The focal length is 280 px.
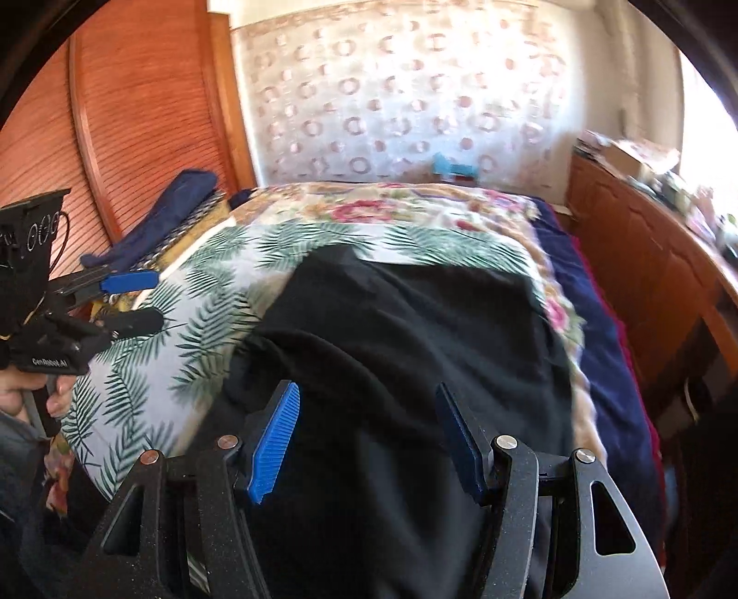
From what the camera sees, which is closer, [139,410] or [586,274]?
[139,410]

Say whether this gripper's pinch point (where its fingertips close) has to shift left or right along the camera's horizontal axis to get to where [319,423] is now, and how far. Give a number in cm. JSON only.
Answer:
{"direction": "left", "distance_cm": 3.5}

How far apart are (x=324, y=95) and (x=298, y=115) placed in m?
0.254

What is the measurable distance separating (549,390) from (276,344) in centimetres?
22.9

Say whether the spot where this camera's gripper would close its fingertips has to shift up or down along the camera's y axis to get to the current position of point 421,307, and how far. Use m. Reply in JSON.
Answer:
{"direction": "up", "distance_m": 0.044}

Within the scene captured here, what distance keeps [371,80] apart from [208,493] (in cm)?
214.7

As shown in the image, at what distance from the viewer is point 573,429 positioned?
156mm

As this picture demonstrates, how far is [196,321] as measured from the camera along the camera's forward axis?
315 millimetres

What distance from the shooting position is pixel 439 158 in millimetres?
1746

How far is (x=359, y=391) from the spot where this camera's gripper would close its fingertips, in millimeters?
75

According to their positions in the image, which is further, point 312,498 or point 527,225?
point 527,225

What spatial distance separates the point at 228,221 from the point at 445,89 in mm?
1747

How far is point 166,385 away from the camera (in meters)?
0.242

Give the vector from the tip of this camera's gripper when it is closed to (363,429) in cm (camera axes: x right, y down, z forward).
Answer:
(-0.3, 4.0, 5.5)

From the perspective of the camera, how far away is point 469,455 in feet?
0.243

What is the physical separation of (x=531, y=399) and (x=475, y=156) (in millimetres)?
1984

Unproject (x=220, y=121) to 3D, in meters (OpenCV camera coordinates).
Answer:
(-0.699, -0.923, 1.021)

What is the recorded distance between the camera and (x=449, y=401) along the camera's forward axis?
9.7 centimetres

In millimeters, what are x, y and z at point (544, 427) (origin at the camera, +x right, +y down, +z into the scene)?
(118, 74, 156)

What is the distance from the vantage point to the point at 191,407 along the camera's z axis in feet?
0.733

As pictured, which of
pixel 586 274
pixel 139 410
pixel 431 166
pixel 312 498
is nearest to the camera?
pixel 312 498

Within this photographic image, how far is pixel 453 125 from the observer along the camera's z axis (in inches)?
62.02

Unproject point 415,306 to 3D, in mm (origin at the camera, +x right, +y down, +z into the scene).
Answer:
(44, -9, 264)

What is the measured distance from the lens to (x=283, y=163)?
201.2 cm

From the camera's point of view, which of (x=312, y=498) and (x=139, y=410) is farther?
(x=139, y=410)

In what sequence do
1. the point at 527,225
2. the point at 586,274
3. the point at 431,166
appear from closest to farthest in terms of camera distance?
the point at 586,274, the point at 527,225, the point at 431,166

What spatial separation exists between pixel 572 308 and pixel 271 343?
731mm
